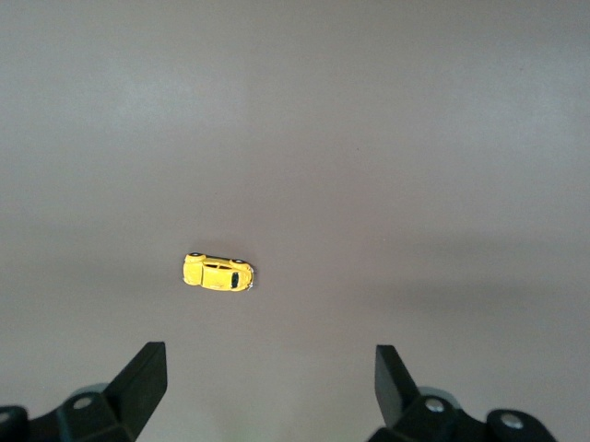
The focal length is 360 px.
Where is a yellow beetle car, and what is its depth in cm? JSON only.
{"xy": [209, 272], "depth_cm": 52.3}
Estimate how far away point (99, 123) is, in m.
0.518
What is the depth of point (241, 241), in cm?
54.5
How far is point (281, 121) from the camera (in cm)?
50.4
